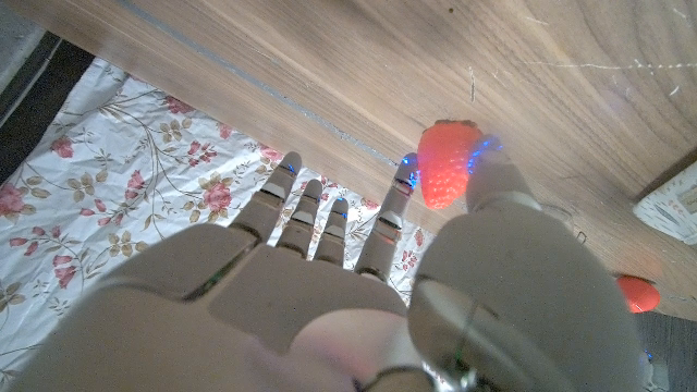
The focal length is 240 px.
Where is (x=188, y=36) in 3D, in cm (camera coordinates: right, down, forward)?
(-19.4, -18.4, 28.9)

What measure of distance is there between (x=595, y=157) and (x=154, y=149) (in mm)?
694

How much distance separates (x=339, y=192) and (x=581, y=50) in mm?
522

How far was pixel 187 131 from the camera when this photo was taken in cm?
52.4

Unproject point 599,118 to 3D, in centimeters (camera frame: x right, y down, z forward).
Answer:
(18.9, -6.1, 18.7)

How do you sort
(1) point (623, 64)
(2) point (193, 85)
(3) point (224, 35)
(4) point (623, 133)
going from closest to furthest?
(1) point (623, 64), (4) point (623, 133), (3) point (224, 35), (2) point (193, 85)

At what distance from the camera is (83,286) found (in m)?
0.451

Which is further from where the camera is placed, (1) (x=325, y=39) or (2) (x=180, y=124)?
(2) (x=180, y=124)

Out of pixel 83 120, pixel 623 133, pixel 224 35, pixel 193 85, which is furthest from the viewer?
pixel 83 120

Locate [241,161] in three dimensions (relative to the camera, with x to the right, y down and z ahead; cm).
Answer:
(-25.3, -9.0, 55.4)

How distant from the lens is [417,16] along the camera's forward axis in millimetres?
168

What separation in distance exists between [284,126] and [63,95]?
0.423 m

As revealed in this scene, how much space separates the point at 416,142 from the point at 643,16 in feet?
0.655

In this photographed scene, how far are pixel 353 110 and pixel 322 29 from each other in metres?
0.102

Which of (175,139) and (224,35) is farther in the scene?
(175,139)

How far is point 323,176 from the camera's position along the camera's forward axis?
0.619 meters

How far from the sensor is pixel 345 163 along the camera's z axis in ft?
1.565

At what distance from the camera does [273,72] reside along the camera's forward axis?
291mm

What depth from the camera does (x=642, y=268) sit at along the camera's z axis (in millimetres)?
409

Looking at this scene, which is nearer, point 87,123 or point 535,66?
point 535,66

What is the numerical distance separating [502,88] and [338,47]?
142 millimetres

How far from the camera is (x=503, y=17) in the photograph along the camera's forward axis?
15.0cm

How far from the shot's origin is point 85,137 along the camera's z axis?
462mm
